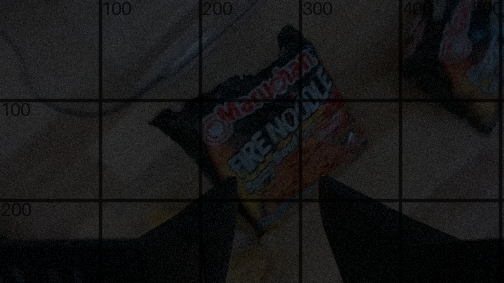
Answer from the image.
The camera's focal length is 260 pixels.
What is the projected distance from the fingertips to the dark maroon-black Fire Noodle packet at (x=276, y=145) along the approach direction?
0.078 m more.

